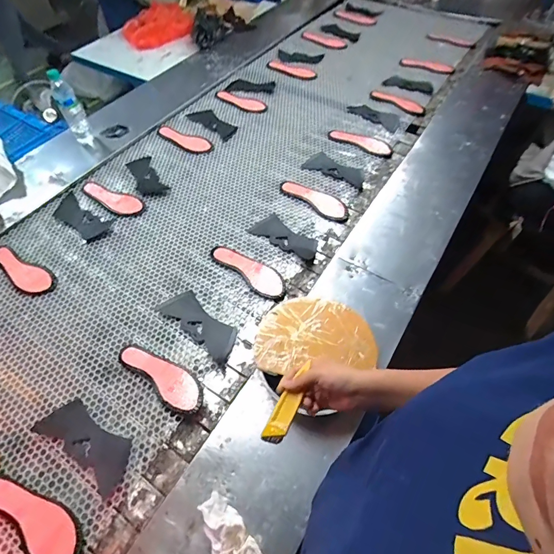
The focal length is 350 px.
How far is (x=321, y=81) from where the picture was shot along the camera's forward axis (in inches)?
58.37

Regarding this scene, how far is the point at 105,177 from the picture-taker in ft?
3.752

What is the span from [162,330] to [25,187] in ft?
2.279

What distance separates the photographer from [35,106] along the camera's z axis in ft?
7.121

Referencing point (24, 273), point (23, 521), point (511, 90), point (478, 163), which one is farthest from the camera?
point (511, 90)

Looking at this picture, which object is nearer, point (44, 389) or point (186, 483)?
point (186, 483)

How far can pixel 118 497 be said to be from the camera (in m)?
0.658

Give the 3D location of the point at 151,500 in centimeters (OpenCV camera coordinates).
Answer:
(-23.3, 41.3, 65.6)

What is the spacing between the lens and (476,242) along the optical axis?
141.9 centimetres

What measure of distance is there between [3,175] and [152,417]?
0.903m

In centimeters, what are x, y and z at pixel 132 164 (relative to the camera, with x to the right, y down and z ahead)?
(-47.5, -37.0, 116.8)

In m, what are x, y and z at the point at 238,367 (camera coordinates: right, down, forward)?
(-0.088, 0.203, 0.797)

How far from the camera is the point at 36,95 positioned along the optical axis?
2.181 meters

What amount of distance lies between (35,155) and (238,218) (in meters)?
0.724

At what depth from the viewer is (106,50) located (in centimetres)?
153.9

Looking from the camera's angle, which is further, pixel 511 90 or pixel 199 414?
pixel 511 90

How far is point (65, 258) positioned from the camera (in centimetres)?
96.7

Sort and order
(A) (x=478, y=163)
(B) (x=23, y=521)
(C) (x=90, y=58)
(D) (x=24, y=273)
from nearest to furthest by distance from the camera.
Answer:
(B) (x=23, y=521), (D) (x=24, y=273), (A) (x=478, y=163), (C) (x=90, y=58)

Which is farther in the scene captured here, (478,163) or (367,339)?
(478,163)

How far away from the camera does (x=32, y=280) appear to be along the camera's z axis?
3.006 feet

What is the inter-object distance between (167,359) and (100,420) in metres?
0.174

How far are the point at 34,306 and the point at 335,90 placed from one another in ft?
4.231

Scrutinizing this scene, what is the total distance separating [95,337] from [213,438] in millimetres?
383
